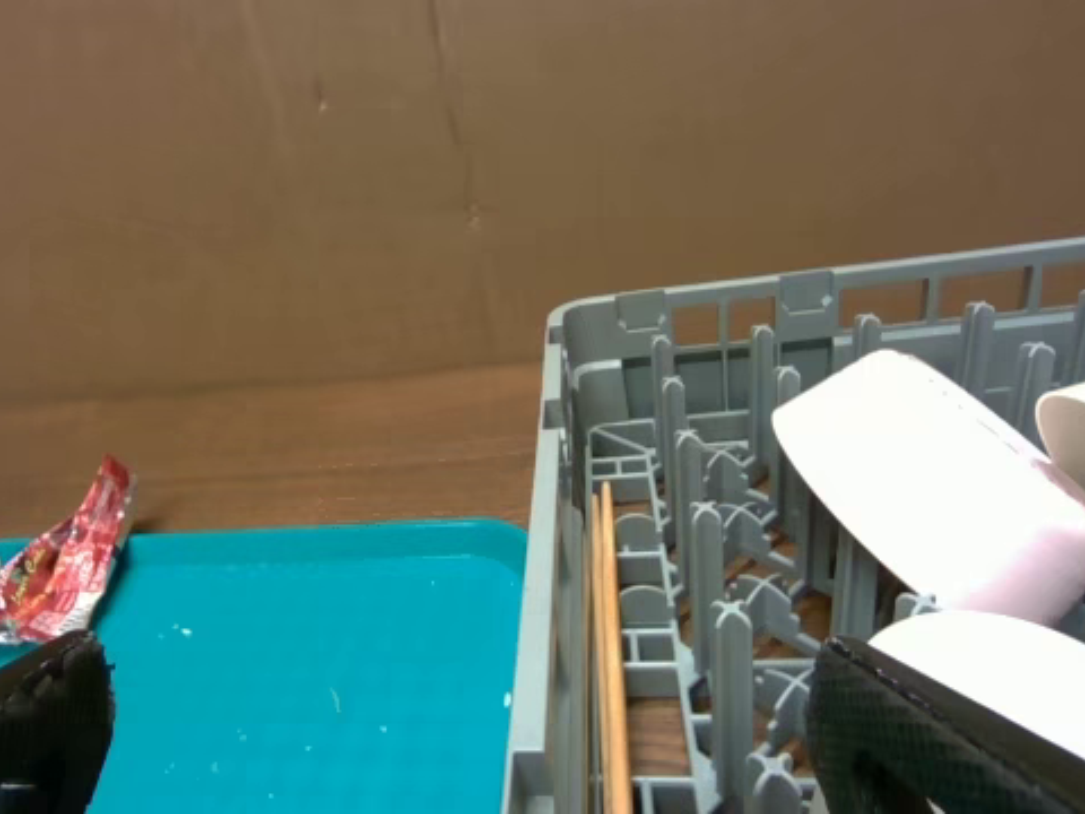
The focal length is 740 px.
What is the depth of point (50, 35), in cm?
58.7
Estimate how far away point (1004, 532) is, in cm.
22.4
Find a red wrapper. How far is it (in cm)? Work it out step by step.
Location: (44, 591)
Edges: (2, 638), (130, 507)
Apparent span = sqrt((130 - 2)^2 + (638 - 507)^2) = 183 px
True span: about 10.3 cm
Distance from the camera = focal length * true span / apparent span = 740 * 10.3 / 183 = 41.7 cm
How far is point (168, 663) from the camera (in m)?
0.37
